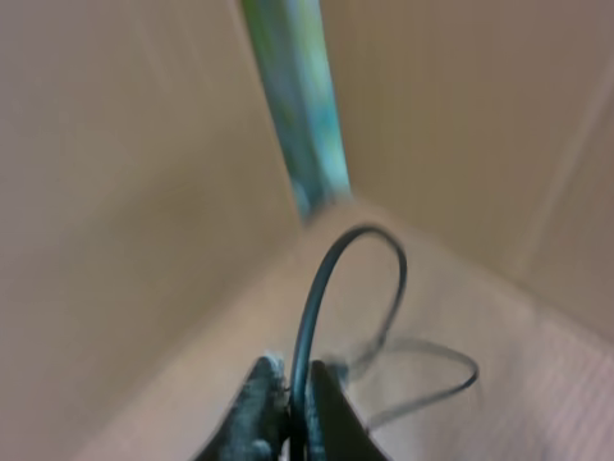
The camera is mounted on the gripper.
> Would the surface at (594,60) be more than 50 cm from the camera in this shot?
nope
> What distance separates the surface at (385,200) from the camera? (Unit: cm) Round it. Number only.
48
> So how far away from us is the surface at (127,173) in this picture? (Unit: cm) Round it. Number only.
31
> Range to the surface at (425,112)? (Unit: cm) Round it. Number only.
34
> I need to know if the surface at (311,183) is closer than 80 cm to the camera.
yep
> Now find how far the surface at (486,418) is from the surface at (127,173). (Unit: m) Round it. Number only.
0.35
